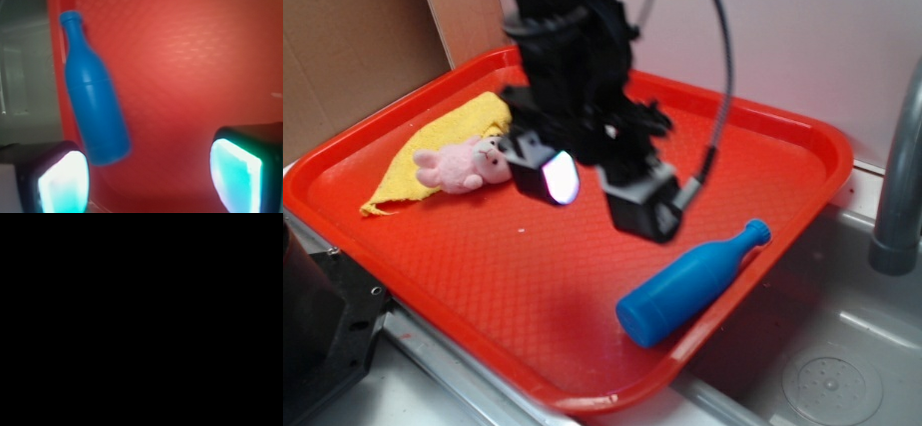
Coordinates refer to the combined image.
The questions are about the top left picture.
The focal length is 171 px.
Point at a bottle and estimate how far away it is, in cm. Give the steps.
Position in the image: (92, 102)
Edges: (66, 12), (113, 163)
Span in pixels = sqrt((113 - 66)^2 + (163 - 12)^2) = 158 px
Physical span ≈ 11.2 cm
Distance from the camera = focal length * physical span / span in pixels = 171 * 11.2 / 158 = 12.1 cm
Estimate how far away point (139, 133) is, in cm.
14.0
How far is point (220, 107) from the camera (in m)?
0.14
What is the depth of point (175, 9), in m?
0.14
